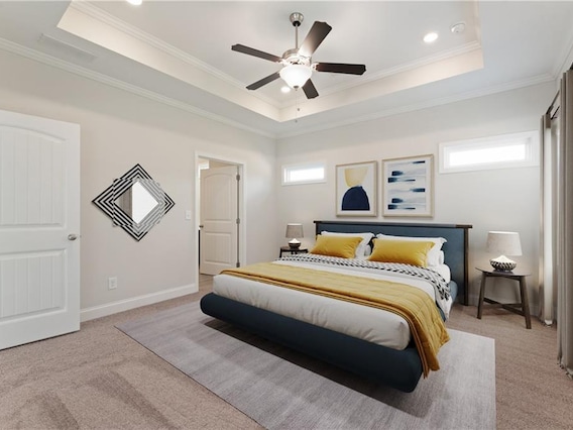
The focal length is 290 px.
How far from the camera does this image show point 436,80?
11.4 feet

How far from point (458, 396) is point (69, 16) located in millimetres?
4340

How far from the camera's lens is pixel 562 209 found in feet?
7.51

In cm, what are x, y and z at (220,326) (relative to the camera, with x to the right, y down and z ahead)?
(-70, 119, 308)

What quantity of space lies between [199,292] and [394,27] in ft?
13.9

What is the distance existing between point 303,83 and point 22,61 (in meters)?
2.78

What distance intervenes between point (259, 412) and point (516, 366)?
203 centimetres

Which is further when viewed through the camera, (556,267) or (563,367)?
(556,267)

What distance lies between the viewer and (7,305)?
2.63 metres

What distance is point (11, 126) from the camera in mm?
2655

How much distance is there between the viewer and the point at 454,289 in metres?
3.46

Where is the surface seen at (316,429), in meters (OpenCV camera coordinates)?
(0.17, 1.21, 1.63)

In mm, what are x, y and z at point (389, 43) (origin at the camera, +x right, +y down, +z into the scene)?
(1149, -1900, 3211)

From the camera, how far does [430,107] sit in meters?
4.11

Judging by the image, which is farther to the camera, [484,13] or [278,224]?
[278,224]

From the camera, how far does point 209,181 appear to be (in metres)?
5.76

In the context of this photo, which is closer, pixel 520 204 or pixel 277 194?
pixel 520 204

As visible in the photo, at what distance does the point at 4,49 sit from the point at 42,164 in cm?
111

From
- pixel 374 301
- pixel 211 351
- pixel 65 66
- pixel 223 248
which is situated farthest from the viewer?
pixel 223 248

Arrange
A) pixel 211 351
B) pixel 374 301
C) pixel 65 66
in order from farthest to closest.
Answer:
1. pixel 65 66
2. pixel 211 351
3. pixel 374 301

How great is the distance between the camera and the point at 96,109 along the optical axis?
3.38 metres

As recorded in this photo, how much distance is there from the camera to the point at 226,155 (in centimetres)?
489

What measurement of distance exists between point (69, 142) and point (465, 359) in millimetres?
4215
